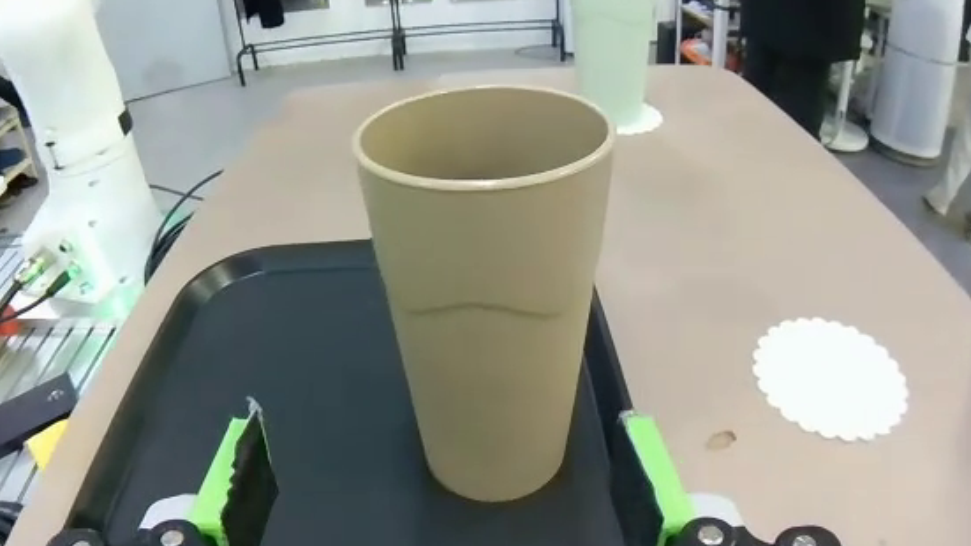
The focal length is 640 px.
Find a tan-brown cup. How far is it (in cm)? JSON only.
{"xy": [474, 198], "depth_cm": 17.4}
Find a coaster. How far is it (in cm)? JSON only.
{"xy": [832, 379], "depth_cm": 30.0}
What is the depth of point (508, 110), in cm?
23.7
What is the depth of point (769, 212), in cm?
45.3
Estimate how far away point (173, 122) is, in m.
3.330
